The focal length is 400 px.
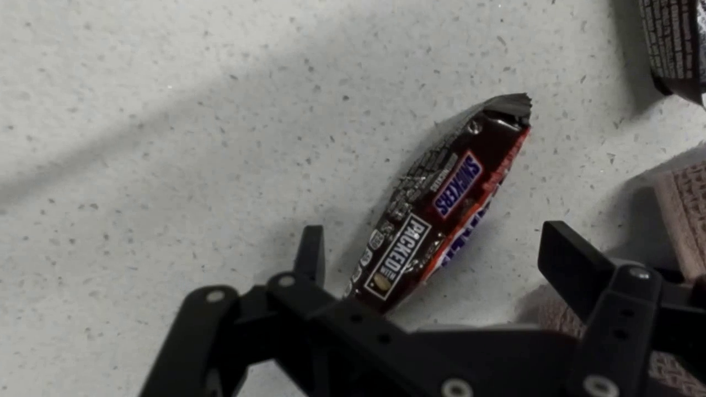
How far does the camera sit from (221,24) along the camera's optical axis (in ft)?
0.475

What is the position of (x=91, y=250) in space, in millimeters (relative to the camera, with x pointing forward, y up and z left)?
(173, -24, 114)

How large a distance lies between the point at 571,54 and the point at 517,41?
0.025 m

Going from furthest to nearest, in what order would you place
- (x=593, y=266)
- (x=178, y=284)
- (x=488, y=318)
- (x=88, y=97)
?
1. (x=488, y=318)
2. (x=178, y=284)
3. (x=88, y=97)
4. (x=593, y=266)

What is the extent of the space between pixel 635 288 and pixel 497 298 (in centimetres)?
11.1

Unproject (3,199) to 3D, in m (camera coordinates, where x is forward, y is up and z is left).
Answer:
(0.160, -0.002, 0.141)

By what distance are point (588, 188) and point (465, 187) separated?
7.5 cm

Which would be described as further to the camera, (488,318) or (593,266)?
(488,318)

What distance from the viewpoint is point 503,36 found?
0.519 feet

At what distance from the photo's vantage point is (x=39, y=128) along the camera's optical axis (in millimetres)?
151

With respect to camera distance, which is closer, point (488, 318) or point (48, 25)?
point (48, 25)

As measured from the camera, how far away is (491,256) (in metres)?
0.199

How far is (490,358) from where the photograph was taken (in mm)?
86

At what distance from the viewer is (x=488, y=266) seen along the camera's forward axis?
201mm

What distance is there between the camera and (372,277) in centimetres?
16.7

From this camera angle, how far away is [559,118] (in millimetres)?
174

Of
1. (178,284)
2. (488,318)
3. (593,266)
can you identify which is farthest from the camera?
(488,318)

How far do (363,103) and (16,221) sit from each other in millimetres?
150

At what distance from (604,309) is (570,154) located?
109mm

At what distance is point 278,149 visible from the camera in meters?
0.165

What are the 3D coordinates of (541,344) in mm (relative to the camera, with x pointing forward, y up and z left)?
(89, -34, -41)

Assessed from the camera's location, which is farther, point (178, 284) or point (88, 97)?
point (178, 284)

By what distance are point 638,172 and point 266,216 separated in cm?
17.4
